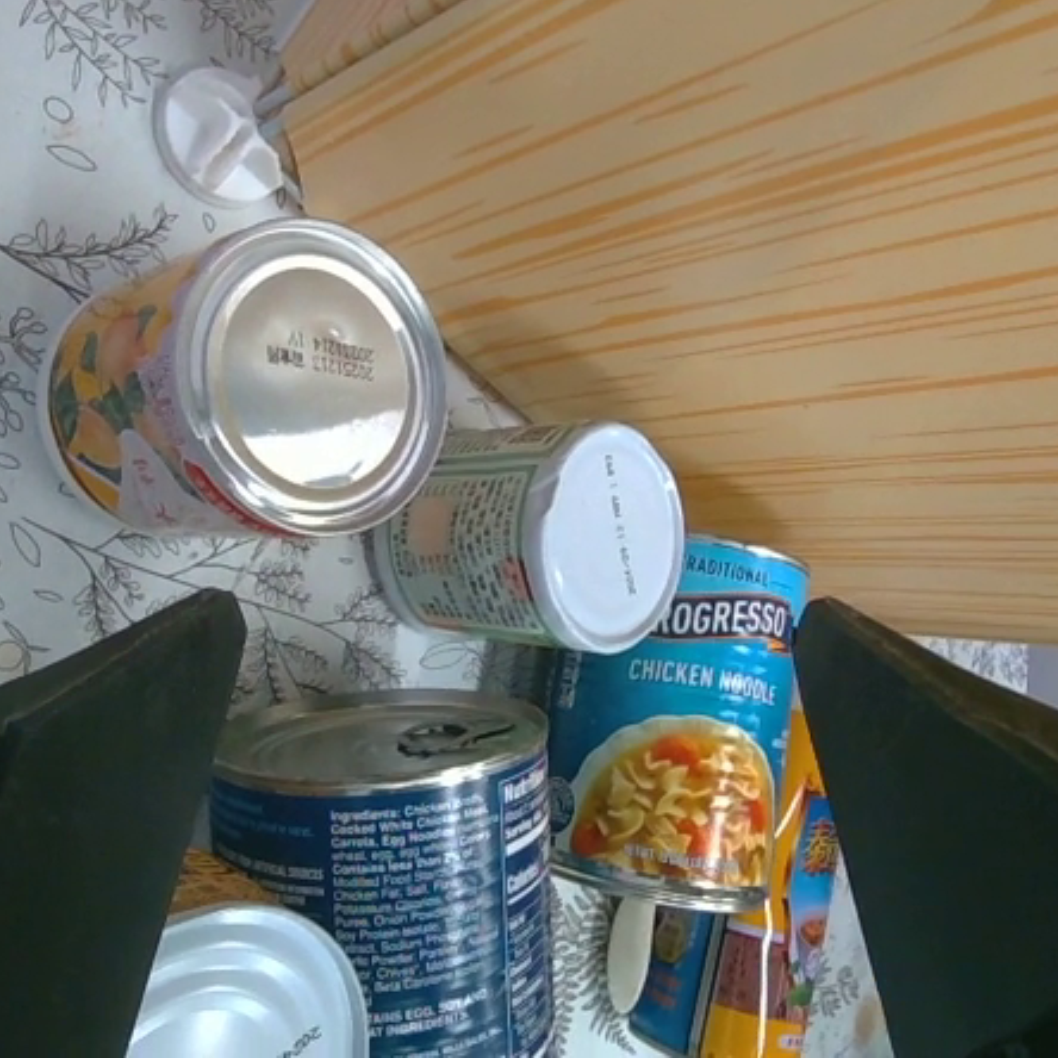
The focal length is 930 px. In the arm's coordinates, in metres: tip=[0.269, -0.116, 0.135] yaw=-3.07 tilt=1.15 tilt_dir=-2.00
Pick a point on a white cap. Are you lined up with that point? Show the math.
White cap: pixel (215, 151)
Where the gripper would land if it went straight down: (153, 589)
Error right in the image: about 0.006 m
Error up in the image: about 0.112 m
Image right, in the arm's axes = (cos(yaw), sin(yaw)) = (cos(-3.07), sin(-3.07)) = (-0.997, -0.072)
Image up, in the arm's axes = (-sin(yaw), cos(yaw)) = (0.072, -0.997)
Move = error right * image right + error up * image up = 0.006 * (-0.997, -0.072) + 0.112 * (0.072, -0.997) = (0.002, -0.112) m
Target = tip + move = (0.269, -0.116) + (0.002, -0.112) = (0.271, -0.228) m
Distance to move = sqrt(0.002^2 + (-0.112)^2) = 0.112 m
Lined up (within 0.02 m)? 0.112 >= 0.02, so no
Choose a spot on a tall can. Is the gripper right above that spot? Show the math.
Tall can: pixel (670, 730)
Where the gripper would land if it went straight down: (153, 589)
Error right in the image: about 0.130 m
Error up in the image: about -0.044 m
Image right, in the arm's axes = (cos(yaw), sin(yaw)) = (cos(-3.07), sin(-3.07)) = (-0.997, -0.072)
Image up, in the arm's axes = (-sin(yaw), cos(yaw)) = (0.072, -0.997)
Move = error right * image right + error up * image up = 0.130 * (-0.997, -0.072) + (-0.044) * (0.072, -0.997) = (-0.133, 0.035) m
Target = tip + move = (0.269, -0.116) + (-0.133, 0.035) = (0.136, -0.081) m
Distance to move = sqrt((-0.133)^2 + 0.035^2) = 0.138 m
Lined up (within 0.02 m)? 0.138 >= 0.02, so no
